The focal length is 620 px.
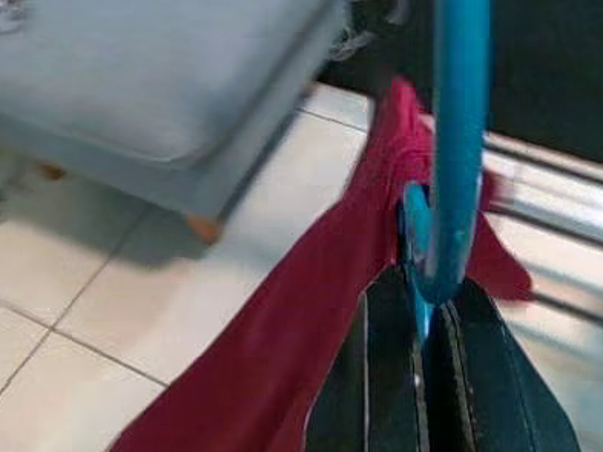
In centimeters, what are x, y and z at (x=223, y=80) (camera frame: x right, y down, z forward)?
(-10.0, -18.8, 80.6)

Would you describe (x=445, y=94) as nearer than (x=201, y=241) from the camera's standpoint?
Yes

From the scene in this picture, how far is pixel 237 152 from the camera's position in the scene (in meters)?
0.90

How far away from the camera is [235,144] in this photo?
0.89 meters

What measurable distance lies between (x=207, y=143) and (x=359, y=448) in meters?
0.75

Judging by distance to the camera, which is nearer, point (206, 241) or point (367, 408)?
point (367, 408)

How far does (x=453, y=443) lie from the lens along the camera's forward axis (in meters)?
0.07

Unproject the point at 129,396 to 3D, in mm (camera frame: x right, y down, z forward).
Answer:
(-253, 252, 965)

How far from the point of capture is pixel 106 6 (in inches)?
34.63

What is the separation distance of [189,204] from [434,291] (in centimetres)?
83.4

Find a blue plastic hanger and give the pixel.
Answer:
(456, 71)

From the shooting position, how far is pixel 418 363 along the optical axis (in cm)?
7.6

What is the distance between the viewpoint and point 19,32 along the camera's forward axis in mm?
871

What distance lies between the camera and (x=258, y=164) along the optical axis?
1190mm

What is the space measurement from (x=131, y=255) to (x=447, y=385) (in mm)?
1073

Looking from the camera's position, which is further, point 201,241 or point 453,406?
point 201,241

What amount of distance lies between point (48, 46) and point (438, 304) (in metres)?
0.89

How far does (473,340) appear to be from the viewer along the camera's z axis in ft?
0.26
